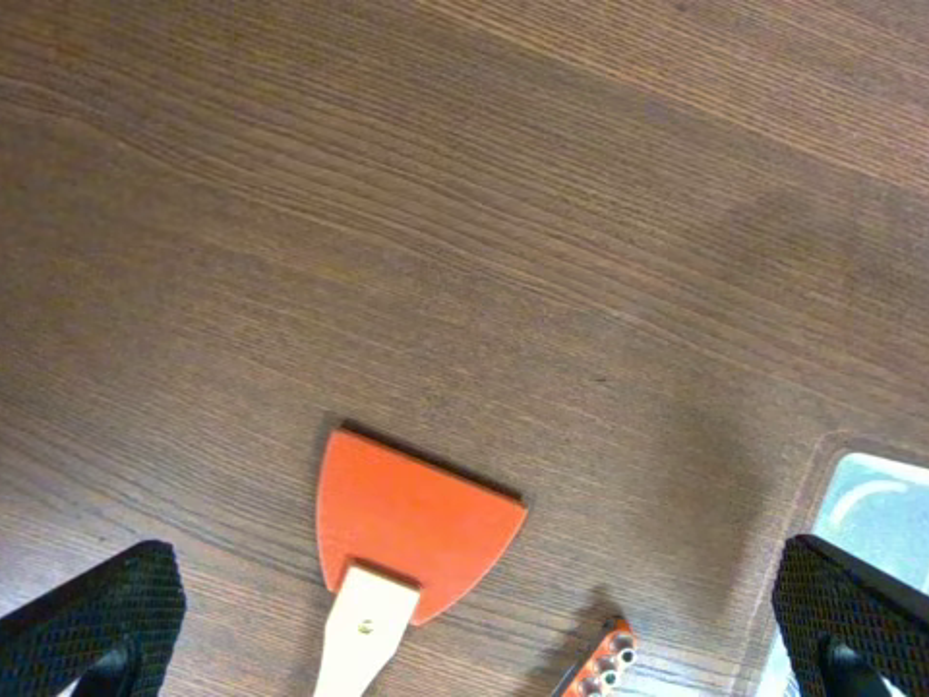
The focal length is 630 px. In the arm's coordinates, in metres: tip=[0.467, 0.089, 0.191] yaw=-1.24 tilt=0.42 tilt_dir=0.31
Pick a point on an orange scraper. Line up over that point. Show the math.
Orange scraper: pixel (419, 529)
Where the gripper would land: (478, 406)
Offset right in the picture ≈ -0.027 m
Offset up in the picture ≈ -0.057 m
Picture right, in the arm's axes = (cos(yaw), sin(yaw)) = (cos(-1.24), sin(-1.24)) = (0.325, -0.946)
Picture up, in the arm's axes = (-sin(yaw), cos(yaw)) = (0.946, 0.325)
Move = offset right × picture right + offset up × picture up = -0.027 × (0.325, -0.946) + (-0.057) × (0.946, 0.325) = (-0.063, 0.007) m
Goal = tip + move = (0.467, 0.089) + (-0.063, 0.007) = (0.404, 0.096) m
Distance to move = √((-0.063)² + 0.007²) = 0.063 m
Lined up before moving (within 0.02 m)? 0.063 ≥ 0.02, so no
